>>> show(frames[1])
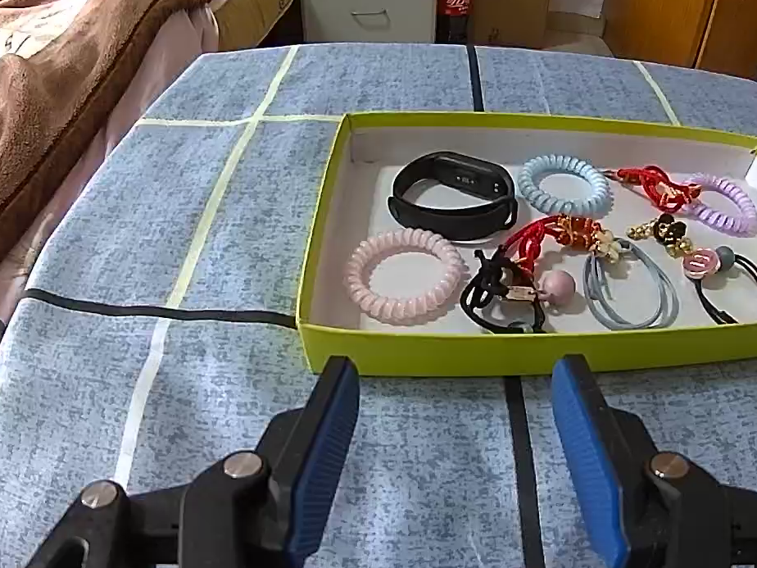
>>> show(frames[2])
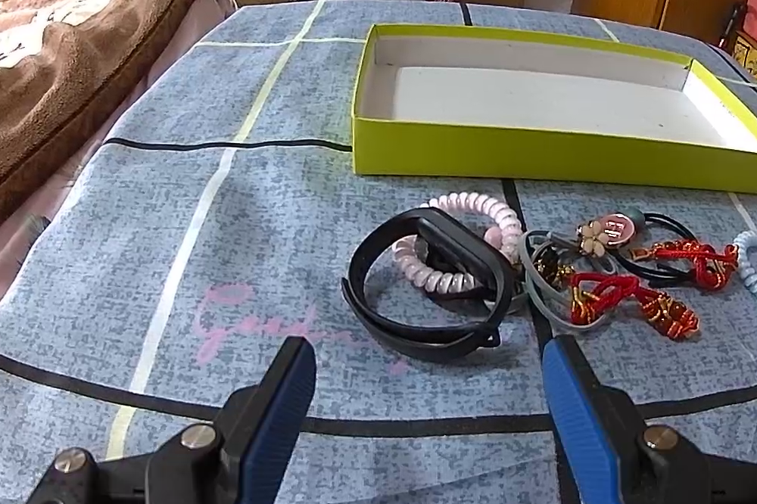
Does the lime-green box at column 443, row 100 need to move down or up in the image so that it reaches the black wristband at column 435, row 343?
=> Down
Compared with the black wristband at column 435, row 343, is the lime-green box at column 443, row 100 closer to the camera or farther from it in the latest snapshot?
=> Farther
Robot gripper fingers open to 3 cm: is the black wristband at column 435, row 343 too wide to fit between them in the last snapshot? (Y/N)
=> Y
